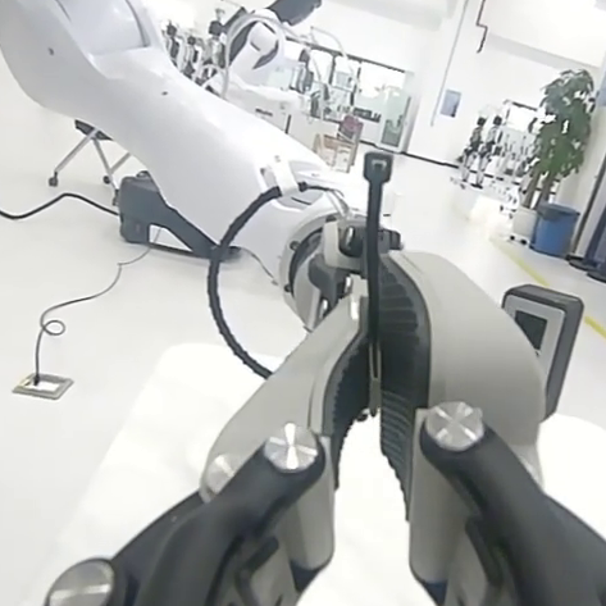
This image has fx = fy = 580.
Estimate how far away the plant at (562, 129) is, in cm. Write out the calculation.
Real span ≈ 117.1 cm
Edges: (550, 193), (574, 71)
Apparent span = √((574 - 550)² + (193 - 71)²) = 124 px
Depth = focal length × real span / apparent span = 580 × 117.1 / 124 = 547.7 cm
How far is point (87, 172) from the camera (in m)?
3.809
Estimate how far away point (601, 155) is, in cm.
497.0
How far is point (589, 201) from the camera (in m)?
5.085
